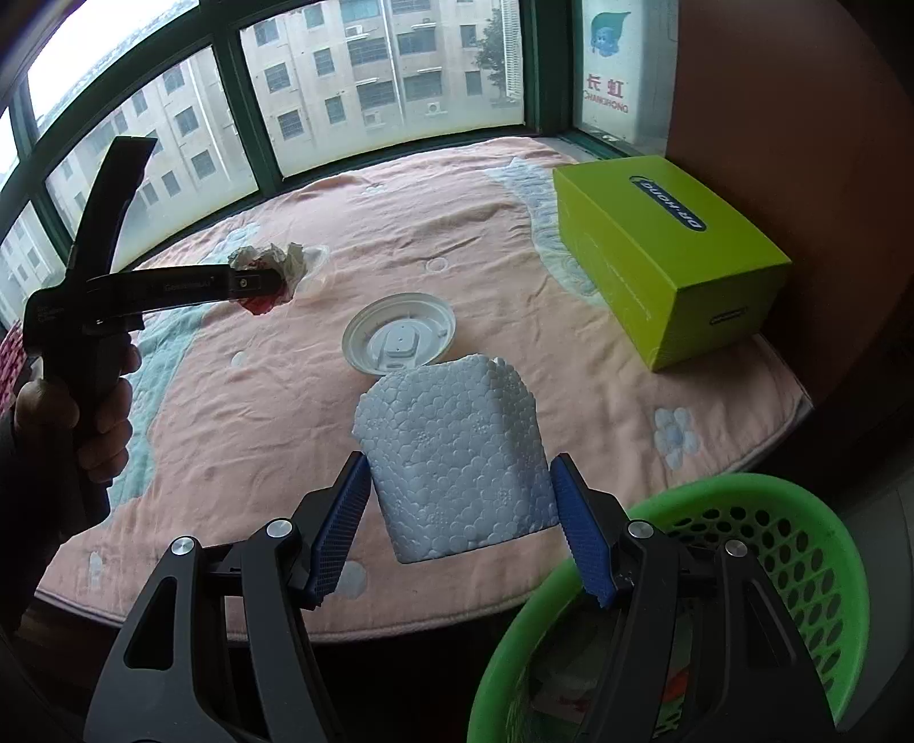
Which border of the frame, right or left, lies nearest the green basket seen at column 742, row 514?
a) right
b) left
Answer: a) right
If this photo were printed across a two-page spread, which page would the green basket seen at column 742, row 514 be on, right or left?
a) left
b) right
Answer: b) right
